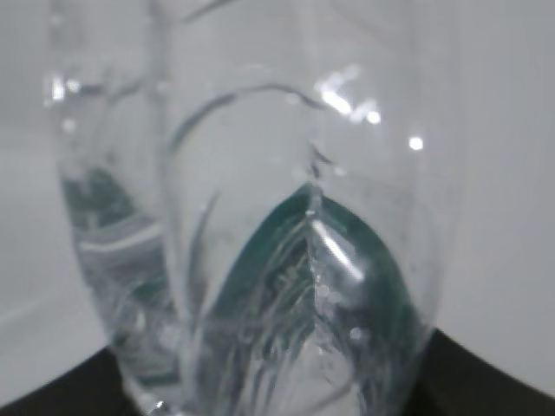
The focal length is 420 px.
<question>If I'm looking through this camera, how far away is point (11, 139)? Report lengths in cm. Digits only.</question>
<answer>20.8</answer>
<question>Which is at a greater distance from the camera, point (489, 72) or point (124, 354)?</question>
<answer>point (489, 72)</answer>
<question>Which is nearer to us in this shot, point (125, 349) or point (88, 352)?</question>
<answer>point (125, 349)</answer>
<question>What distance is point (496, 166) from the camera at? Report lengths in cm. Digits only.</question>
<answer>36.4</answer>
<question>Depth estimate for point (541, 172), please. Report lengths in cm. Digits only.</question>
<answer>35.3</answer>
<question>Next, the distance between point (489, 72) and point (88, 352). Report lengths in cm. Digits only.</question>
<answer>36.4</answer>
